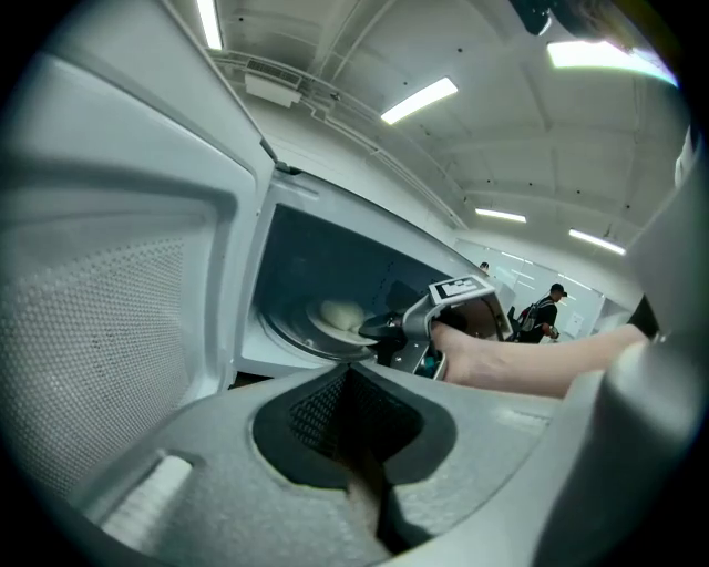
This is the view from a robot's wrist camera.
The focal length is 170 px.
Operator: Please compute the straight-line distance between the spot at pixel (387, 153) and the spot at pixel (482, 162). (Unit: feet) Round it.
Robot: ~7 ft
Operator: i need the depth for the spot at pixel (482, 162)
(Unit: feet) Round it.
Robot: ~9 ft
Operator: The spot at pixel (386, 134) and the spot at pixel (403, 250): distance? (Unit: feet) Round it.
Robot: ~13 ft
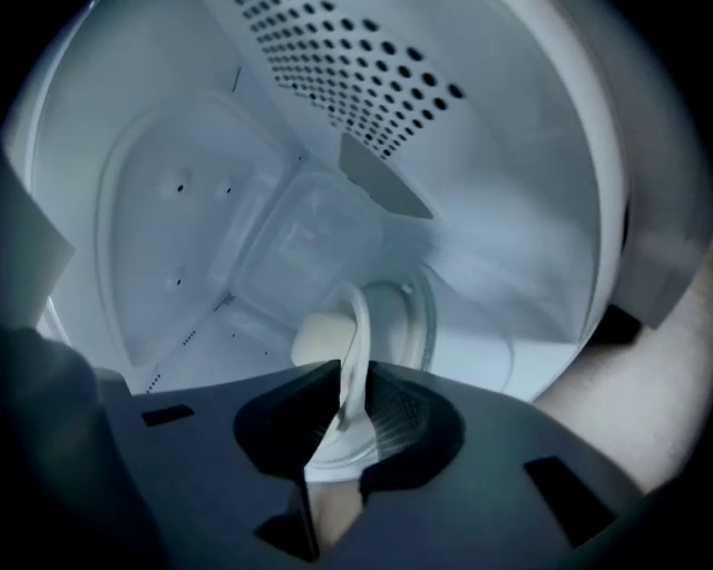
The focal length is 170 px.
Operator: i need the depth for the spot at pixel (274, 356)
(Unit: feet) Round it.
Robot: ~1 ft
